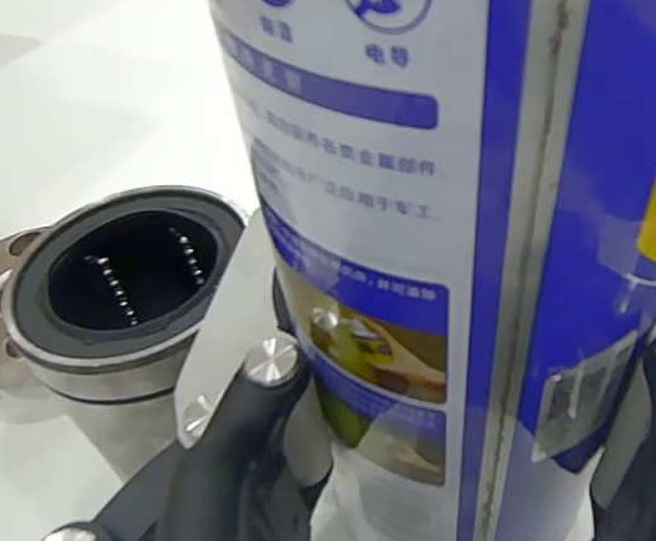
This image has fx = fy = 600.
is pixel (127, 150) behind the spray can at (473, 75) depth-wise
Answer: Yes.
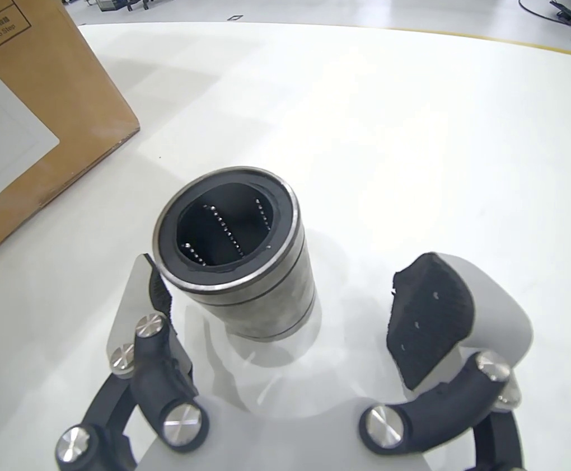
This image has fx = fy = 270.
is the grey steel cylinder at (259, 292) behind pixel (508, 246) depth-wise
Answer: No.
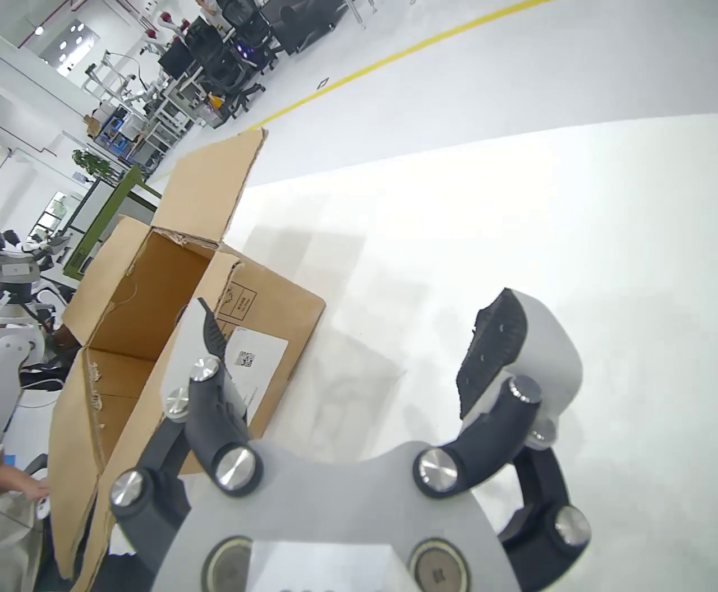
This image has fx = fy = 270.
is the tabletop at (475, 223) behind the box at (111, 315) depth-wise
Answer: No.
